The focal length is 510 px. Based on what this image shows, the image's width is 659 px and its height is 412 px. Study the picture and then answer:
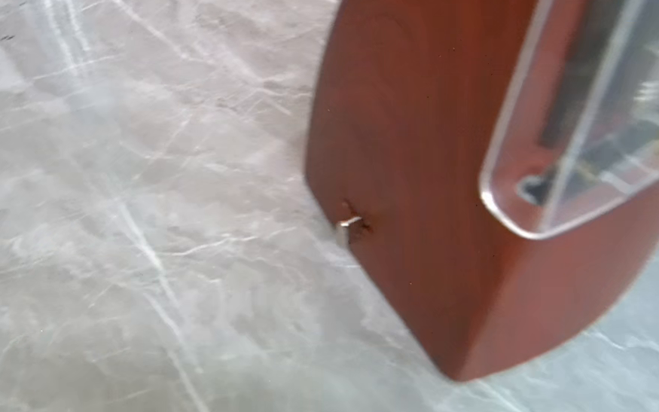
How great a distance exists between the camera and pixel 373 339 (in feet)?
0.597

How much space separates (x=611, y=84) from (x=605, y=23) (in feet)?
0.051

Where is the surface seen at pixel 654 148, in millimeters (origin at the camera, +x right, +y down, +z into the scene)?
(80, -14, 146)

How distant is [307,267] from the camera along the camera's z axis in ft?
0.645

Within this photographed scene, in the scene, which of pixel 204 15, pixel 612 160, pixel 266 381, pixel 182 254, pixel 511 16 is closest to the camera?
pixel 511 16

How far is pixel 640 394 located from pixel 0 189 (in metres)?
0.254

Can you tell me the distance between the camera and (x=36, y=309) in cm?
17.7

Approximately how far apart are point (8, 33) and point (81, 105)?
0.088 metres

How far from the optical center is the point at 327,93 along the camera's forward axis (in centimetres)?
17.9

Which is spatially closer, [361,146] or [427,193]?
[427,193]

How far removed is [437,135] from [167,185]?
0.413 ft

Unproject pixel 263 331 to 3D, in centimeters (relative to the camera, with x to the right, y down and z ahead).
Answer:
(-2.5, 4.2, 18.0)

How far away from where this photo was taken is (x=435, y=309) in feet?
0.546

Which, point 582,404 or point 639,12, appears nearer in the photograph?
point 639,12

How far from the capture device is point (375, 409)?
16.8 cm

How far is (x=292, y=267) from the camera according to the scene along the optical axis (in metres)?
0.196

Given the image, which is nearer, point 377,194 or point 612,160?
point 612,160

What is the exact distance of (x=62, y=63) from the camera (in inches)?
10.26

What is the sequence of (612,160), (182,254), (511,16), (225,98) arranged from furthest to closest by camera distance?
(225,98)
(182,254)
(612,160)
(511,16)

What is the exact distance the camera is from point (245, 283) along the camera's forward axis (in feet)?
0.625

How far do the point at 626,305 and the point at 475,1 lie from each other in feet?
0.427

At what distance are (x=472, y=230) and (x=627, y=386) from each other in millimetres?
84

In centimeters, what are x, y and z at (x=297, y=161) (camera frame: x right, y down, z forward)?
(-1.6, -1.9, 22.7)
